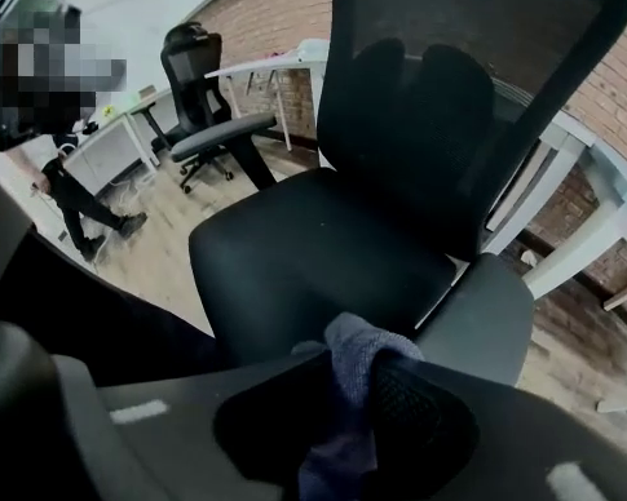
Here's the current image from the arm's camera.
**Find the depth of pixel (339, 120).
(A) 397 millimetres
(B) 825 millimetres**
A

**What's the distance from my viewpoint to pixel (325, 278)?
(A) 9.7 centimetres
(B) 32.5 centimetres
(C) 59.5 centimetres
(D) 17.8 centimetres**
B

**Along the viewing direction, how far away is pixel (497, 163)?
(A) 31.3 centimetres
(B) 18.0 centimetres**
B

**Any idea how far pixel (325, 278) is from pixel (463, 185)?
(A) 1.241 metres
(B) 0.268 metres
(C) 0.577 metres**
B

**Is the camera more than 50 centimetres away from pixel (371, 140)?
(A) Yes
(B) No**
B

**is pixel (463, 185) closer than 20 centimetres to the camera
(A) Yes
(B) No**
B

